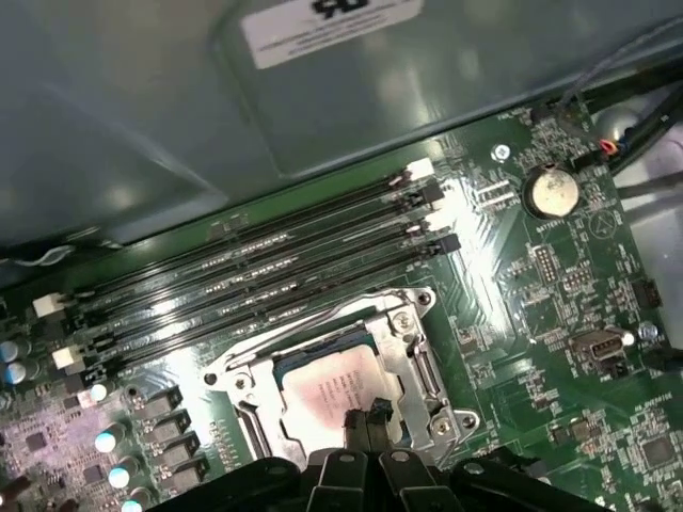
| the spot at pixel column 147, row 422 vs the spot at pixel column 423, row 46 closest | the spot at pixel column 423, row 46 |
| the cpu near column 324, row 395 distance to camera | 169 millimeters |
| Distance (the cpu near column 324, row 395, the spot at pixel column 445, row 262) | 74 millimeters |
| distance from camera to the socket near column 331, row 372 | 169 millimeters |
